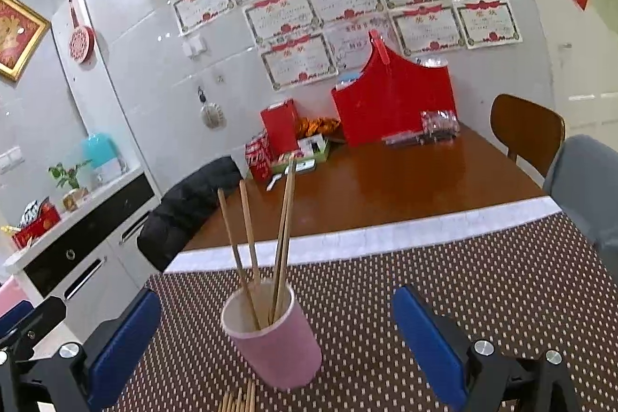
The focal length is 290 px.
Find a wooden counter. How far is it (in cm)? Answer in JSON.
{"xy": [407, 184], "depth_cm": 59.2}
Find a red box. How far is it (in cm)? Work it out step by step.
Pixel: (280, 126)
Opposite edges: (266, 133), (297, 122)
Size in the image = sqrt((297 - 266)**2 + (133 - 122)**2) = 33 px
True size ~ 12.2 cm
Depth = focal length * true size / size in the image = 290 * 12.2 / 33 = 107.2 cm
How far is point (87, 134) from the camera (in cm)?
143.6
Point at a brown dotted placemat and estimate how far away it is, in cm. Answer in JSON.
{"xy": [362, 339], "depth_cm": 30.9}
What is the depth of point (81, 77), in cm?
125.9
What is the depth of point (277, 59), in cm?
104.1
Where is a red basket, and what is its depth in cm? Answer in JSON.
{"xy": [397, 100], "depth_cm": 82.1}
